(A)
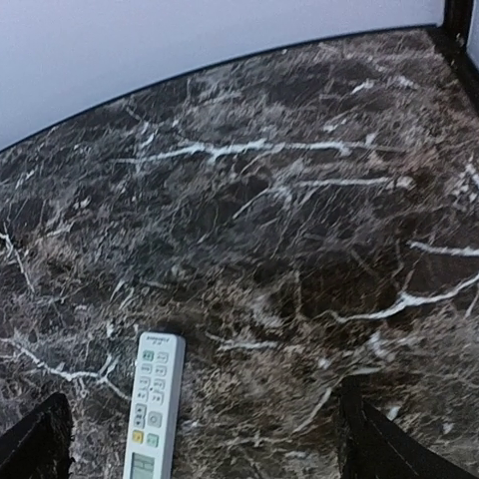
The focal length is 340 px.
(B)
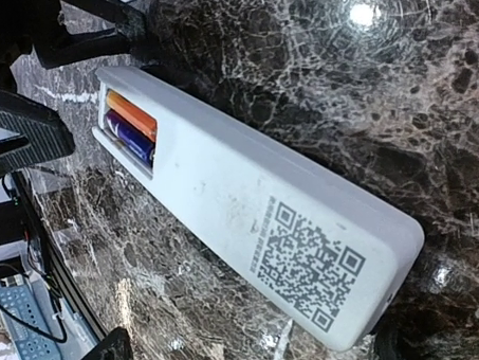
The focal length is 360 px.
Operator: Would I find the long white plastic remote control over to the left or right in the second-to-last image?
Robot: Left
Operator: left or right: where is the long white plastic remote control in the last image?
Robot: Right
